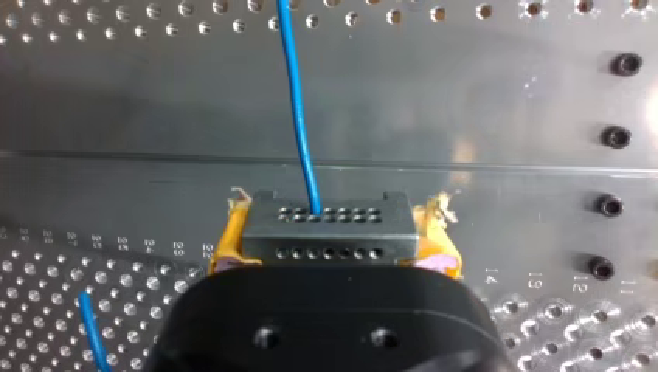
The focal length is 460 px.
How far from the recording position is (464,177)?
0.740 ft

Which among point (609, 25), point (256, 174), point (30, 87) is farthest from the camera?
point (30, 87)

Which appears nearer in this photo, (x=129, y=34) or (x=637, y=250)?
(x=637, y=250)

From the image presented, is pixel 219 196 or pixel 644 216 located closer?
pixel 644 216

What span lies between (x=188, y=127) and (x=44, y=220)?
13.0 cm

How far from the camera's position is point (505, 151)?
0.714 feet

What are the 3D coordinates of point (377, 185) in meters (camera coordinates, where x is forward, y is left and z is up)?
(0.238, -0.026, 0.003)

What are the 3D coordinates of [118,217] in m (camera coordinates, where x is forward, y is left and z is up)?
(0.290, 0.130, -0.016)

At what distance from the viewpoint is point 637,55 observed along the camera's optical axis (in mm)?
193

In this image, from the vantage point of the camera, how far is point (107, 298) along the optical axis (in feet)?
1.007

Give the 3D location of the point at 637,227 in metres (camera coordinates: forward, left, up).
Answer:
(0.209, -0.139, -0.016)

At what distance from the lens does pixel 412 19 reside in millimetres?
216

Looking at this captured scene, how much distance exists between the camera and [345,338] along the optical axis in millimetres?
71

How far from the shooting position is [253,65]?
24.3 cm

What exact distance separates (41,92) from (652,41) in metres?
0.324

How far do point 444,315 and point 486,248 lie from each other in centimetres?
16.5

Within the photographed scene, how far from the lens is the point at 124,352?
0.314 meters

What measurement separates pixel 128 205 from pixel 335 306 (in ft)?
0.795

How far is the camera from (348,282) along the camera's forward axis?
8.3 centimetres

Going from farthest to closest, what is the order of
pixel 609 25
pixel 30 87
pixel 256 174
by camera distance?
1. pixel 30 87
2. pixel 256 174
3. pixel 609 25

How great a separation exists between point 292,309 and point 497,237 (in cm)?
17.5

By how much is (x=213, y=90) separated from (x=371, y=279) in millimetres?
196

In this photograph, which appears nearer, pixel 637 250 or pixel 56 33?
pixel 637 250
